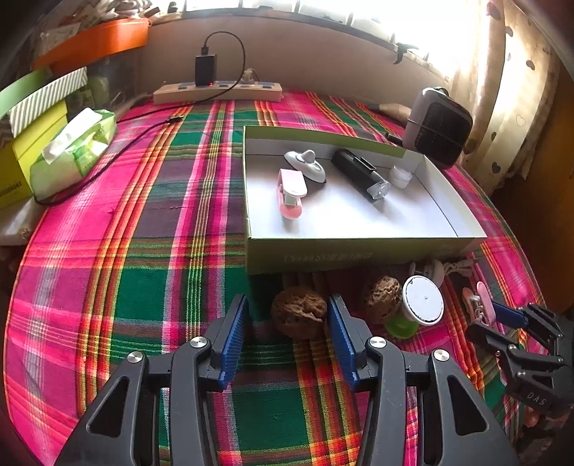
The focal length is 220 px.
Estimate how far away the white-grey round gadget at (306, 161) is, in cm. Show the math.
Physical size: about 4.0 cm
Edges: (294, 151), (326, 180)
Size in pixels = sqrt((326 - 294)^2 + (180 - 151)^2) = 43 px
Distance = focal length * physical size / size in pixels = 220 * 4.0 / 43 = 20.5 cm
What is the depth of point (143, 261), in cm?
13.1
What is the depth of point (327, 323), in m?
0.12
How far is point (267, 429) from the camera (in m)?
0.09
